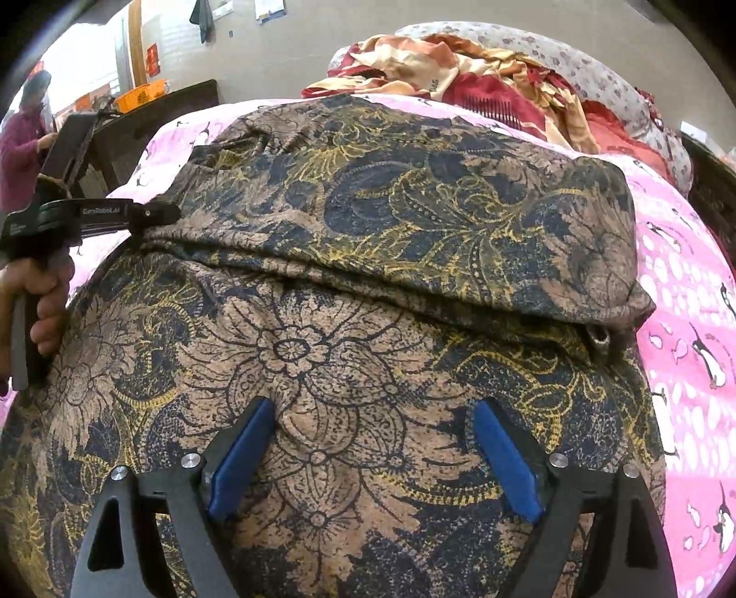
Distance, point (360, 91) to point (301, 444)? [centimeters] Approx. 47.9 cm.
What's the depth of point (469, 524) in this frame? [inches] Approx. 3.0 in.
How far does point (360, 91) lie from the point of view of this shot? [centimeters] Approx. 33.8 cm.
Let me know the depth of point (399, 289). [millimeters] Approx. 130 mm.
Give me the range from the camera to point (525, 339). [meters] Approx. 0.118 m.
